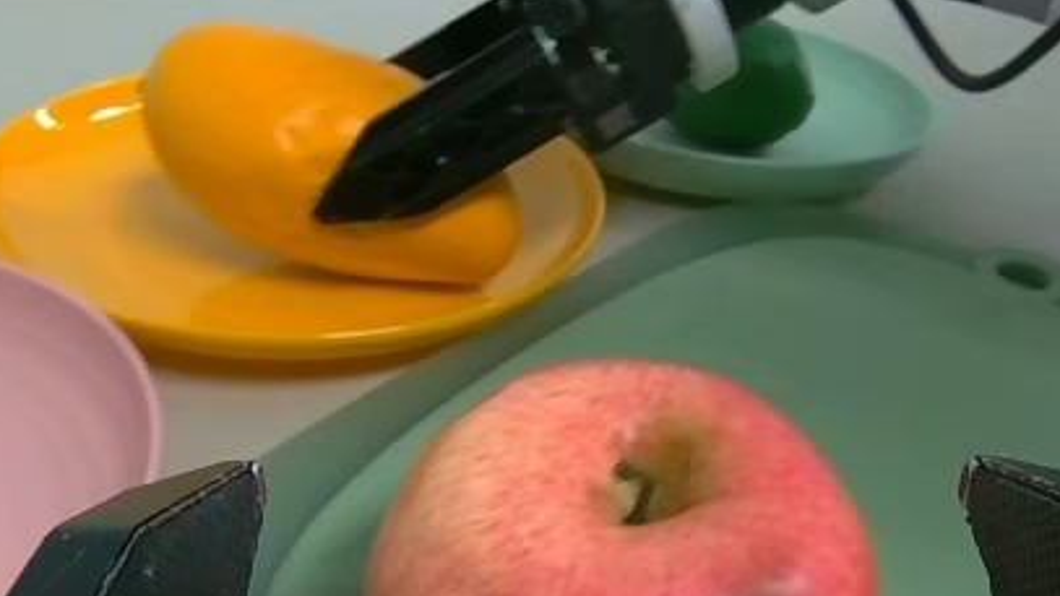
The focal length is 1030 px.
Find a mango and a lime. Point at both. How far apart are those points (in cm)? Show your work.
Mango: at (277, 141), depth: about 26.7 cm
Lime: at (751, 92), depth: about 36.7 cm
Gap across the image: about 15.2 cm
Depth gap = 36.7 - 26.7 = 10.0 cm
Distance = sqrt(gap across the image^2 + depth gap^2) = sqrt(15.2^2 + 10.0^2) = 18.2 cm
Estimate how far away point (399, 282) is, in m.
0.293
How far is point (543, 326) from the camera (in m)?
0.286
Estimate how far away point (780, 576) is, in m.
0.132
